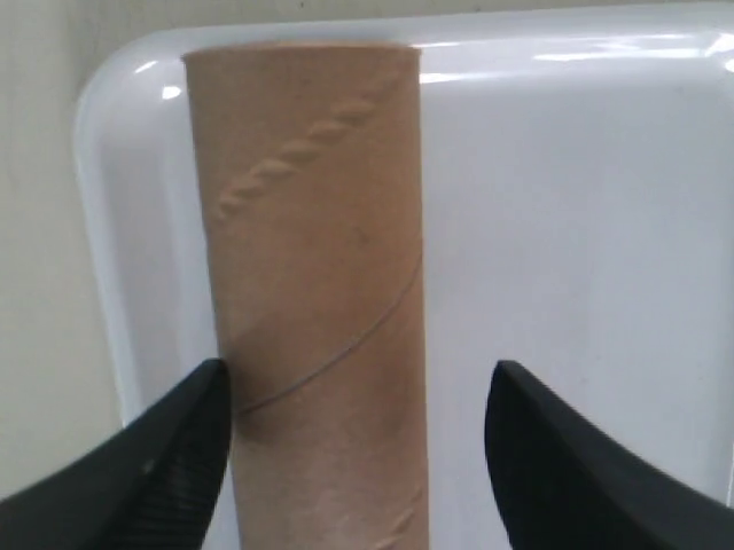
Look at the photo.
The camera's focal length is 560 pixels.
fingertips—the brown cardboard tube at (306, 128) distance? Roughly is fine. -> 6 cm
